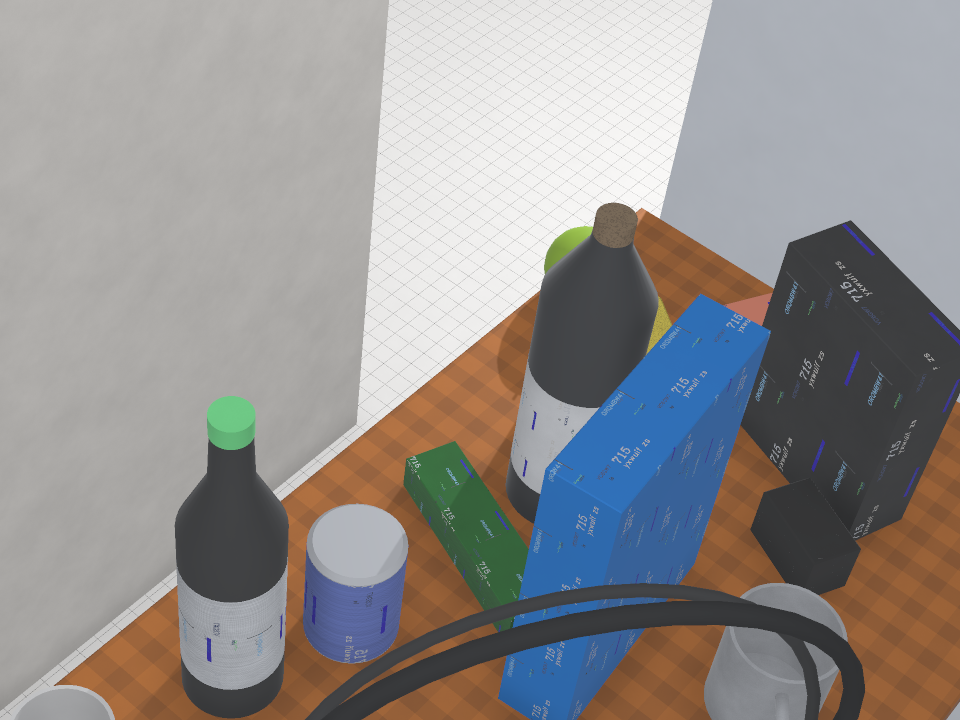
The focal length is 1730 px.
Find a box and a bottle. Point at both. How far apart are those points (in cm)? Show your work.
Box: pixel (852, 377), depth ≈ 135.1 cm
Bottle: pixel (232, 574), depth ≈ 113.8 cm
Difference across the image ≈ 47.2 cm
Depth difference = 135.1 - 113.8 = 21.3 cm
Straight-line distance = √(difference across the image² + depth difference²) = √(47.2² + 21.3²) = 51.8 cm
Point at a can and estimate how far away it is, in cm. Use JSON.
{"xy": [354, 582], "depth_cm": 123.4}
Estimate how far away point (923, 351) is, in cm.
130.0
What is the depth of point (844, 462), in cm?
139.7
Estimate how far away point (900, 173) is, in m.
1.552
